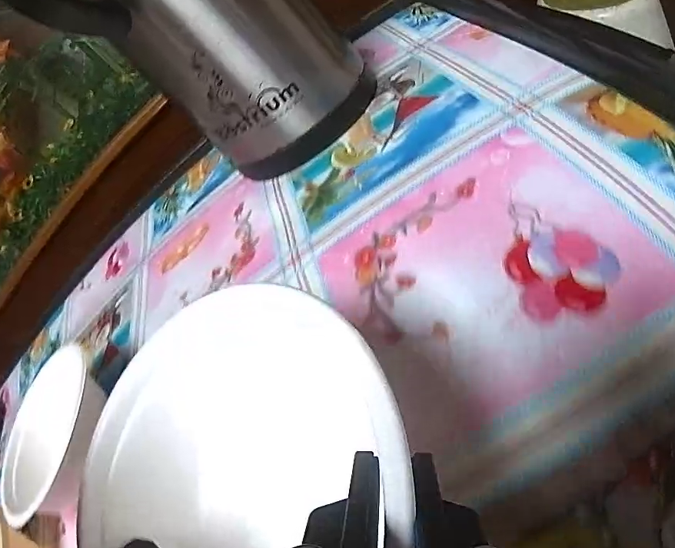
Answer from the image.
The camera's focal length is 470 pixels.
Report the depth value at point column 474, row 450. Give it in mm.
About 147 millimeters.
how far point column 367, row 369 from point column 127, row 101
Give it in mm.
Somewhere around 1152 millimeters.
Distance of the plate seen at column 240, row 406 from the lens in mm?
About 173 millimeters from the camera.
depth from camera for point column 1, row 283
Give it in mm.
Approximately 1146 millimeters.
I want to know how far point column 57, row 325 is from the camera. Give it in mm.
491 millimeters from the camera.
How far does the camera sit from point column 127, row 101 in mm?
Maybe 1035 millimeters.
